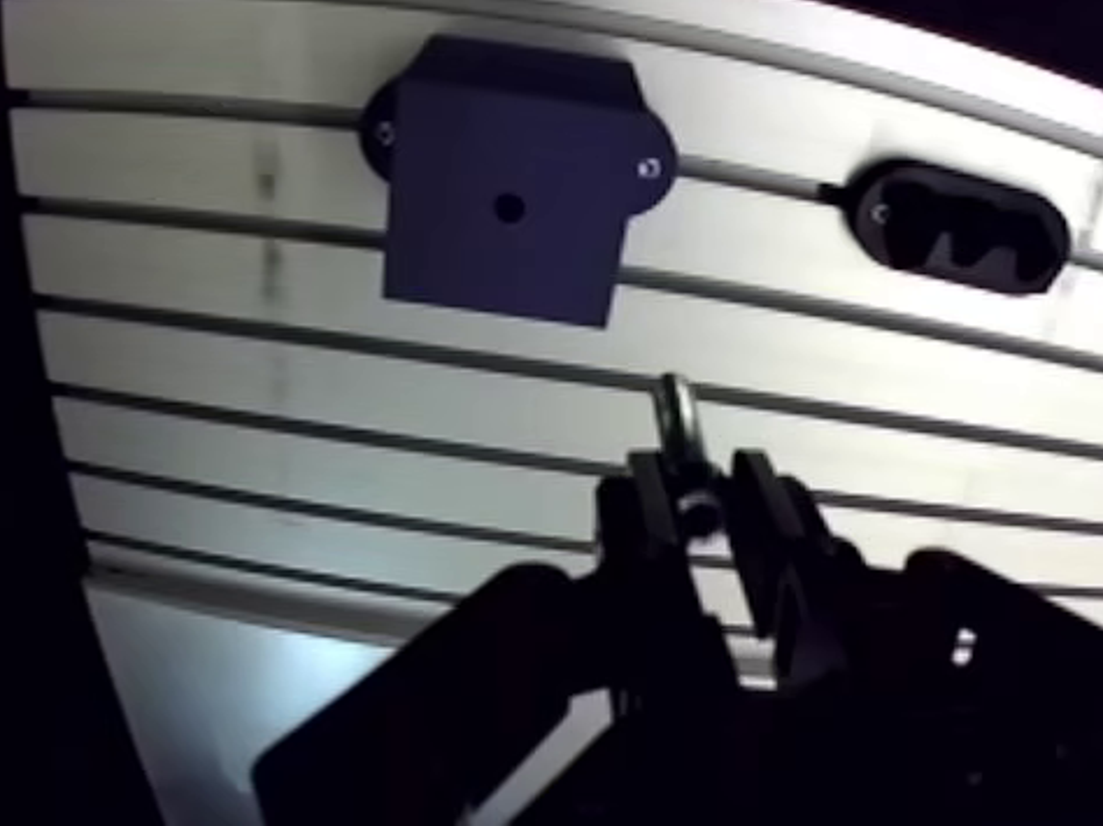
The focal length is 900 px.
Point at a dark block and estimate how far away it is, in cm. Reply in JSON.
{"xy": [499, 243], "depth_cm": 27.7}
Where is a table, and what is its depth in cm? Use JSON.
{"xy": [1094, 429], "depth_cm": 39.0}
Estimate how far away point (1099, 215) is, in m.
0.327
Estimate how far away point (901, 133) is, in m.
0.317
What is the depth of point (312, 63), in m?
0.312
